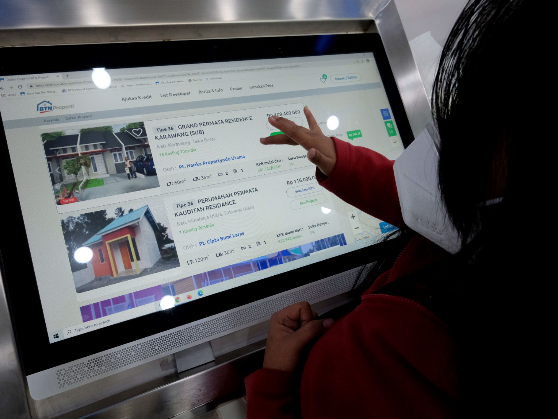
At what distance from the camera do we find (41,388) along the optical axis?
1.53 ft

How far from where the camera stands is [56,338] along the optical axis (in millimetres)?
466

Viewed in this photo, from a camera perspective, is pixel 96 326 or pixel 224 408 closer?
pixel 96 326

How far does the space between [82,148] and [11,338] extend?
320 millimetres

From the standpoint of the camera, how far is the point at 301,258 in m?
0.65

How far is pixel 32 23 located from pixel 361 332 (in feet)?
2.56

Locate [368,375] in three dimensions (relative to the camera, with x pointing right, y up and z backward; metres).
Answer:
(0.11, -0.20, -0.38)

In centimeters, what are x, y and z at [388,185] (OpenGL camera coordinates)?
(21, 5, -62)

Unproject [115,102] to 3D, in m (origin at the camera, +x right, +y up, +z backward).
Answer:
(-0.29, 0.19, -0.55)

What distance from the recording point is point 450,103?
1.22ft

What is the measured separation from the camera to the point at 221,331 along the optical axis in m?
0.58

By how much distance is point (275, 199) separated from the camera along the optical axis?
0.64 meters

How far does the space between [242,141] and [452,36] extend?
1.26 ft

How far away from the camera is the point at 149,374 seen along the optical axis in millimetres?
592

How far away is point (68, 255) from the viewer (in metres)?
0.48

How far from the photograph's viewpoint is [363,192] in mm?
613

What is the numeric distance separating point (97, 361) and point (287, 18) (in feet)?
2.76

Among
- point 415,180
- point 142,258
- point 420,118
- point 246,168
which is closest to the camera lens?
point 415,180

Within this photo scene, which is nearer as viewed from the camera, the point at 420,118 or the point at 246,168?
the point at 246,168

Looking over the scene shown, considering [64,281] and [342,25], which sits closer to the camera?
[64,281]

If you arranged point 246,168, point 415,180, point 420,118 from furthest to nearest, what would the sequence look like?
point 420,118 > point 246,168 > point 415,180

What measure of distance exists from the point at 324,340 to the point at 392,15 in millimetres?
836

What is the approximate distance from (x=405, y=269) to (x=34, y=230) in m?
0.59
